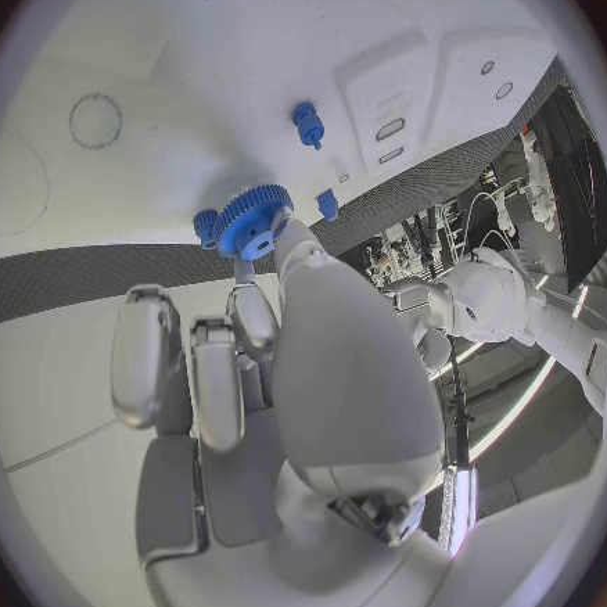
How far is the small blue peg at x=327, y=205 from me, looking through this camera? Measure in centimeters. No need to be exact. It's roughly 19cm from the lens.
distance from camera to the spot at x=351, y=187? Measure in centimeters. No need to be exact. About 20cm.
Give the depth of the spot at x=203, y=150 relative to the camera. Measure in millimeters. The depth is 81mm.
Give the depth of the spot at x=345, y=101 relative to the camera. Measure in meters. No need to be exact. It's roughly 0.08m from the lens.
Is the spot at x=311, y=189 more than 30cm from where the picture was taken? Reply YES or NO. NO
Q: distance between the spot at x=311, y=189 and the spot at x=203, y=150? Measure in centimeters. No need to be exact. About 11cm.
